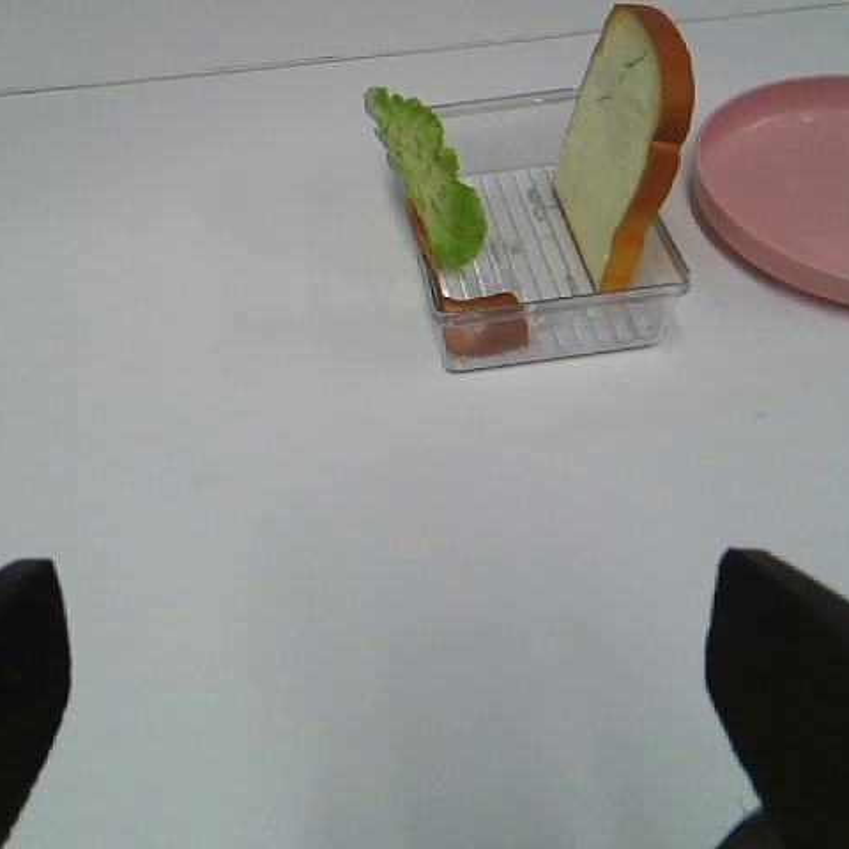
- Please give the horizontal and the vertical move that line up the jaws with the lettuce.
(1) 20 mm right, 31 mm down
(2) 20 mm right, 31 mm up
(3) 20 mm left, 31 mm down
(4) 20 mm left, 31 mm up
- 2
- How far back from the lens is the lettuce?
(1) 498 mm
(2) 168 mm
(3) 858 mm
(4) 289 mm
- 1
